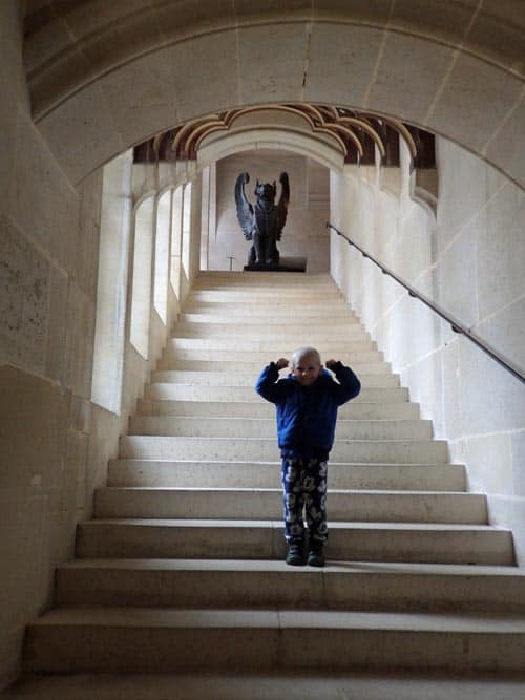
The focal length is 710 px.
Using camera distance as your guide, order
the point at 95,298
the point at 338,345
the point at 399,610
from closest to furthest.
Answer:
1. the point at 399,610
2. the point at 95,298
3. the point at 338,345

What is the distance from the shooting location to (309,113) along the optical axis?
5227mm

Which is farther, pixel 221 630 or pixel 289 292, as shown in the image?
pixel 289 292

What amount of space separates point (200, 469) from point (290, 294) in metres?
3.96

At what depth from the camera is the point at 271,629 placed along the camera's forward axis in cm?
235

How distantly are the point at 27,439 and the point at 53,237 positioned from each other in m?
0.67

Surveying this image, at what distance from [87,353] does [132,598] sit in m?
1.04

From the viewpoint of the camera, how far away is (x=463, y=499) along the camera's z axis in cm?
336

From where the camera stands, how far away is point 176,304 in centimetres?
638

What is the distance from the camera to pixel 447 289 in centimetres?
390

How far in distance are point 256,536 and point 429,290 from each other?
1.96m

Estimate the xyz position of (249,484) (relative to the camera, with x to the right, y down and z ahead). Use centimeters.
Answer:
(-7, 68, 358)

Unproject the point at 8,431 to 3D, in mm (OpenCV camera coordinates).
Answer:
(-732, 236, 2043)

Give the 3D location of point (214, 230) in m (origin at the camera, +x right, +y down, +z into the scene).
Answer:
(-0.92, -2.30, 13.58)

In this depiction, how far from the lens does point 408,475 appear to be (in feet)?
11.9

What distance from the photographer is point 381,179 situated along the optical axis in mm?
4797

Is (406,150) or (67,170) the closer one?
(67,170)

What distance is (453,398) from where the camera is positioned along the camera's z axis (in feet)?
12.4

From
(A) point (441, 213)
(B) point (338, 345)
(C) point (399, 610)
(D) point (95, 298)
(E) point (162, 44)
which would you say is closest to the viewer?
(E) point (162, 44)

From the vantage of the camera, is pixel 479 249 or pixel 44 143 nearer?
pixel 44 143

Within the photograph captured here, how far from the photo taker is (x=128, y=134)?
2.52 meters

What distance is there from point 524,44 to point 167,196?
4.19 meters

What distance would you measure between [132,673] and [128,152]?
3.18 meters
